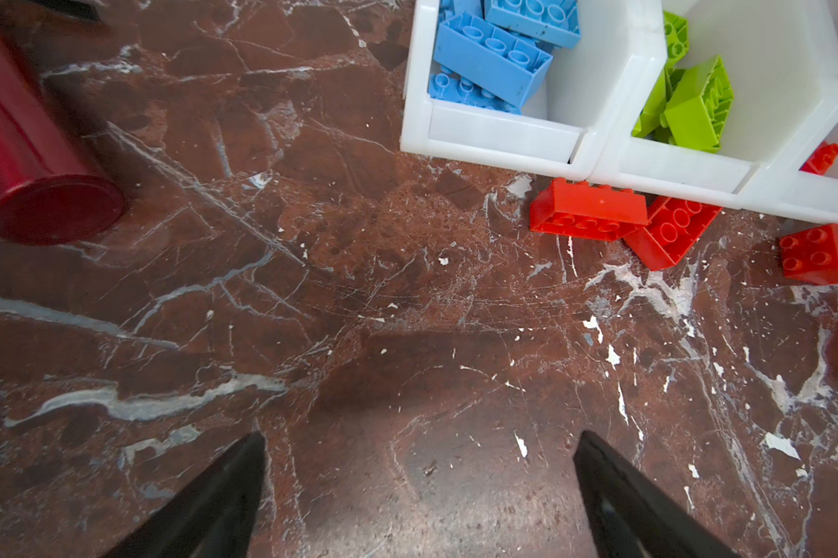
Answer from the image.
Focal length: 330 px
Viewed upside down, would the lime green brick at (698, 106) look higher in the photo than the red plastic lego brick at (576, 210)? No.
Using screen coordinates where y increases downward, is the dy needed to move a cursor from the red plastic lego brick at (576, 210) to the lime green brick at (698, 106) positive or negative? Negative.
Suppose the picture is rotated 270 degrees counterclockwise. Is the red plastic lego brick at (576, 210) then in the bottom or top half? Bottom.
